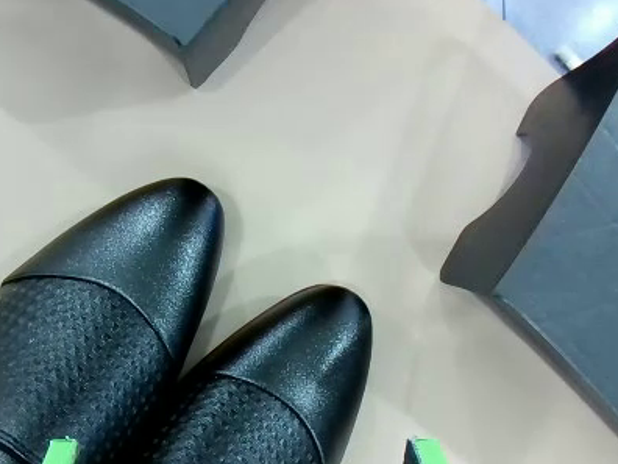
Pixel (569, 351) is 6 centimetres above the table.
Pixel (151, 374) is 5 centimetres above the table.
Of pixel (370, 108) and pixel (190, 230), pixel (190, 230) is higher.
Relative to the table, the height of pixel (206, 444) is 6 centimetres.
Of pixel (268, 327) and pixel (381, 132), pixel (381, 132) is lower.
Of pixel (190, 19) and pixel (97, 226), pixel (97, 226) is lower.
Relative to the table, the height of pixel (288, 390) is 5 centimetres.
